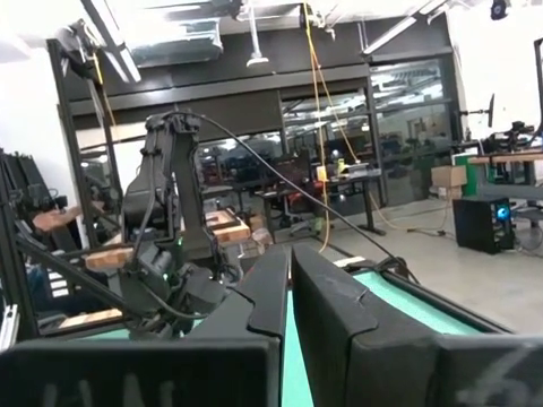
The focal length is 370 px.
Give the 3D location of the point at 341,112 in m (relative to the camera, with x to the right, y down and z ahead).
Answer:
(0.882, -1.160, 4.673)

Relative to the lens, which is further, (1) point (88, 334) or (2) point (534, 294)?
(2) point (534, 294)

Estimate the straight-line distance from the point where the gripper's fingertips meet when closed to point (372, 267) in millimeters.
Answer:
714

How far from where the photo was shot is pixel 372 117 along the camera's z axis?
15.695 ft

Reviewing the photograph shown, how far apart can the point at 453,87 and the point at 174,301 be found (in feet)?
18.115

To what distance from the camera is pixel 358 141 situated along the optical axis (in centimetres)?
476.8

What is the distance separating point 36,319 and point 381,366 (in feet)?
2.643

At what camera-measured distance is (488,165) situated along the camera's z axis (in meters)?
3.399

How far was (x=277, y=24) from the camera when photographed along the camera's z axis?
4220mm

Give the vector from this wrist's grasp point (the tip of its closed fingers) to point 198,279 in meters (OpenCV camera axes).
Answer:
(-0.115, 0.095, 0.427)

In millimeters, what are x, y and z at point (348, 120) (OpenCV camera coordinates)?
(990, -1067, 4711)

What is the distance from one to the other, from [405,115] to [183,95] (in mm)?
2912

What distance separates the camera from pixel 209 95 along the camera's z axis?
4.173 m

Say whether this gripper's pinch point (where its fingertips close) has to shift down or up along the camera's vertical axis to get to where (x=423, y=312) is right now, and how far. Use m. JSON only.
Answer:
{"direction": "down", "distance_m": 0.154}

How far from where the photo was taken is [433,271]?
2830 millimetres

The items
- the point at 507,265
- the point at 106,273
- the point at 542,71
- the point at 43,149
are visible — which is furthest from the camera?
the point at 43,149

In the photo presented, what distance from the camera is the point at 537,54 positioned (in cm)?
315.7

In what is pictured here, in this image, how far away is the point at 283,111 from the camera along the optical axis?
4.438 metres

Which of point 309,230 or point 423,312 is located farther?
point 309,230

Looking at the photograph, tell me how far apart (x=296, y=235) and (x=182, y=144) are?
372.0 cm

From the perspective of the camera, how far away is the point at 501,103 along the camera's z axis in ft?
12.708

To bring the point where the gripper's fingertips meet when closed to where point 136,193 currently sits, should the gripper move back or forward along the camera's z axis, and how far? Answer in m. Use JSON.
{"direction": "forward", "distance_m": 0.386}

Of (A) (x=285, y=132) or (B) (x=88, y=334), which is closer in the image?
(B) (x=88, y=334)

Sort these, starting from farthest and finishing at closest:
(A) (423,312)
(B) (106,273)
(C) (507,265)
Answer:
(C) (507,265) > (B) (106,273) > (A) (423,312)

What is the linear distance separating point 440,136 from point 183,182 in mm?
5131

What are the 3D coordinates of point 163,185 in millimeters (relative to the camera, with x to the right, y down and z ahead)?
(-151, -25, 505)

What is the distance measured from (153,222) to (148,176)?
67mm
